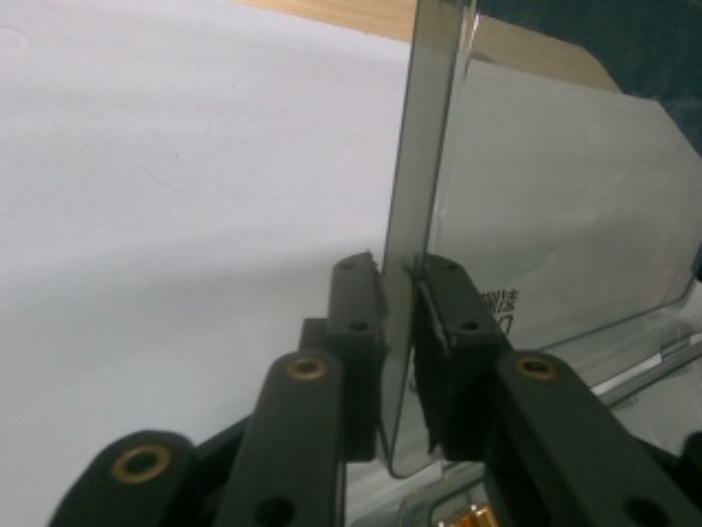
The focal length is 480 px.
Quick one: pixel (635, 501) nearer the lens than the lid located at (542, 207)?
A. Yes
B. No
A
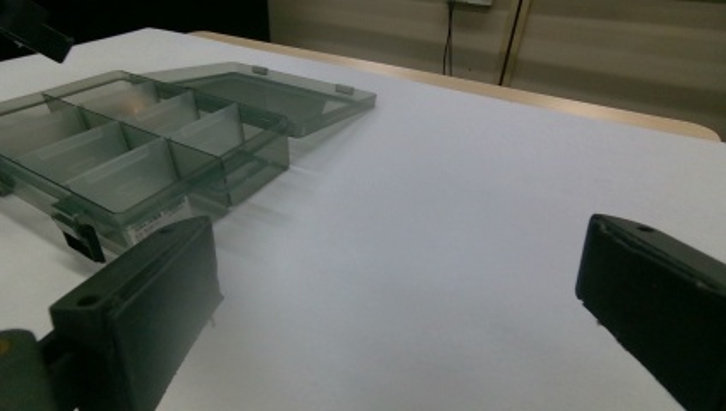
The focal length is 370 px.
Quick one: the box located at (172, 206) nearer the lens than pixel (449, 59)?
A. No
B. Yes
B
